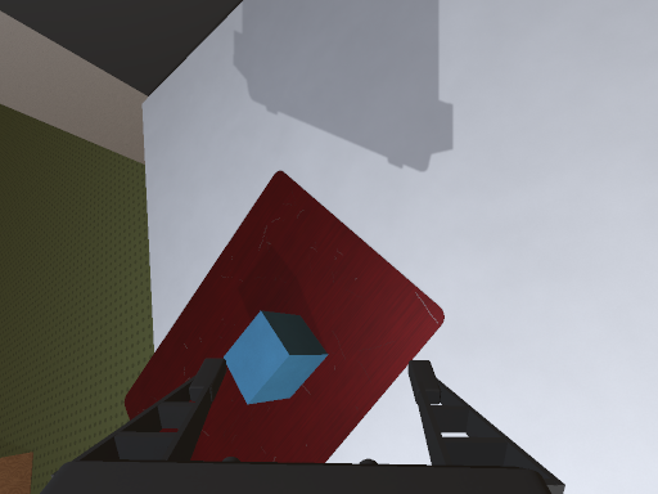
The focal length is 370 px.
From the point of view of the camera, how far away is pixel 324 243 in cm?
33.4

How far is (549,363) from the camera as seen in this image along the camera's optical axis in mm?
221

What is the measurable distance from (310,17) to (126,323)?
5.735 ft

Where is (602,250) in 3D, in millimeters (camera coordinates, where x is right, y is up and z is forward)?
(160, -2, 219)

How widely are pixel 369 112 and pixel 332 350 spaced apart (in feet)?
0.696

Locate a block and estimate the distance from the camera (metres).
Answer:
(274, 356), 0.273 metres

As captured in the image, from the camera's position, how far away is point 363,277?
11.98 inches

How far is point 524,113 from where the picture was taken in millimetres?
262

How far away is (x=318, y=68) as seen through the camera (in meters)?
0.391

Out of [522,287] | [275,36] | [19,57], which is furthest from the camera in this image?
[19,57]

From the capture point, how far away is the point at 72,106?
1.075 m

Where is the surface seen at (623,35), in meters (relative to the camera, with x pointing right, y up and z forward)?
(0.188, 0.135, 0.238)

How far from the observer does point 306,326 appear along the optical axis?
1.057ft

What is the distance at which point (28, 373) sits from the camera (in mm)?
2230

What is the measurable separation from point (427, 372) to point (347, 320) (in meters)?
0.155

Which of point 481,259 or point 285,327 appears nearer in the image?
point 481,259

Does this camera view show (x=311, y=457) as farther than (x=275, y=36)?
No

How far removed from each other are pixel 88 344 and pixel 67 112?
1.306m
